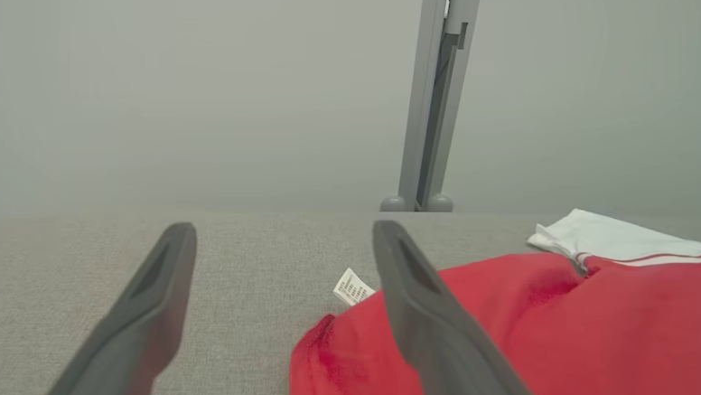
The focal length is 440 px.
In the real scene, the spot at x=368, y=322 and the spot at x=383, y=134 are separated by 46.9 centimetres, point to point.
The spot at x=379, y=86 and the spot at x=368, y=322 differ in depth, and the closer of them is the spot at x=368, y=322.
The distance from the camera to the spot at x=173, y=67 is 60.7 centimetres.
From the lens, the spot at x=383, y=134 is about 68.3 centimetres away.
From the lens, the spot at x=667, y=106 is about 70.0 centimetres away.
